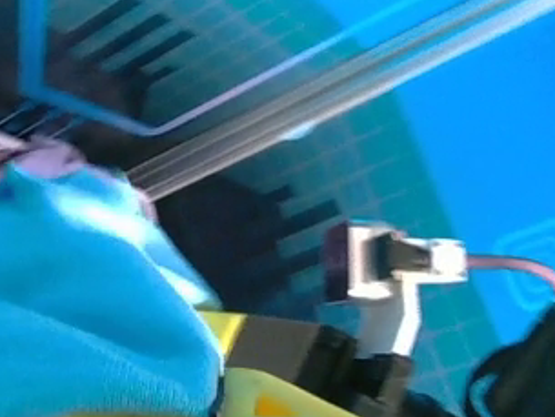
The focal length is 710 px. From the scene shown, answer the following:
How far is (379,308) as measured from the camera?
366 mm

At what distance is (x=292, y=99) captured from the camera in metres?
0.83

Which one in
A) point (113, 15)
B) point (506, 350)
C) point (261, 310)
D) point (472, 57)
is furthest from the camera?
point (261, 310)

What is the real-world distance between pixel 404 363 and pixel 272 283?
0.53 m

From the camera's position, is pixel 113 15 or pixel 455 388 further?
pixel 455 388

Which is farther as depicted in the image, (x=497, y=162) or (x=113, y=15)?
(x=497, y=162)

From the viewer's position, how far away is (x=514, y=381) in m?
0.34

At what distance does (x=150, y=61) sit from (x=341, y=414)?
61.6cm

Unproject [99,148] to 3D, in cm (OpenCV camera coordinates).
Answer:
(-21.0, -7.1, 81.5)

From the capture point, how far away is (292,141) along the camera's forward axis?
0.85 meters

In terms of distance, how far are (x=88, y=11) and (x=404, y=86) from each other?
1.266ft

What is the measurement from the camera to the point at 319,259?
82.8cm

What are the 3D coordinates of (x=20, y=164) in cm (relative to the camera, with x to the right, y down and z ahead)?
(-25.2, -4.2, 67.3)

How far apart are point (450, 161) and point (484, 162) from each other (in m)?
0.04

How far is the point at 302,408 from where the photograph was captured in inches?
3.17

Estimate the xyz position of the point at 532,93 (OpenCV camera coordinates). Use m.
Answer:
(0.258, -0.118, 0.744)

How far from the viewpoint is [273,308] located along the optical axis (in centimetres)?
84.5

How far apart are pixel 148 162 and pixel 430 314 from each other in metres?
0.39

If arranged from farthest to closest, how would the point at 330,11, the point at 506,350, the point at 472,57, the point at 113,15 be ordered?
1. the point at 472,57
2. the point at 330,11
3. the point at 113,15
4. the point at 506,350

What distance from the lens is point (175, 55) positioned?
0.67 meters

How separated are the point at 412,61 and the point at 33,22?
419 mm

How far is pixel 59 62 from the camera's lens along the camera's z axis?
0.61m

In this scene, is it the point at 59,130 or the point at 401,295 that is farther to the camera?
the point at 59,130
